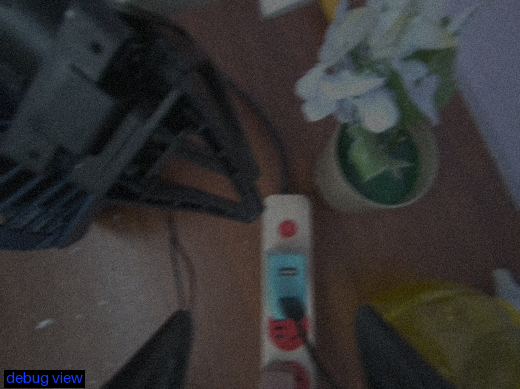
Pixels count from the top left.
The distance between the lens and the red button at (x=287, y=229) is 8.0 in.
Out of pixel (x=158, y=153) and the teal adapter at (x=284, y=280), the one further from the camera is the teal adapter at (x=284, y=280).
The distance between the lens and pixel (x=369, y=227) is 9.5 in.
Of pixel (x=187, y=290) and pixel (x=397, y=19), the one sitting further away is pixel (x=187, y=290).
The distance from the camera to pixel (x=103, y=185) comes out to 3.9 in.
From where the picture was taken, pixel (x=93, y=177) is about 3.8 in away.
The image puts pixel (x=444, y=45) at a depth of 3.9 in.
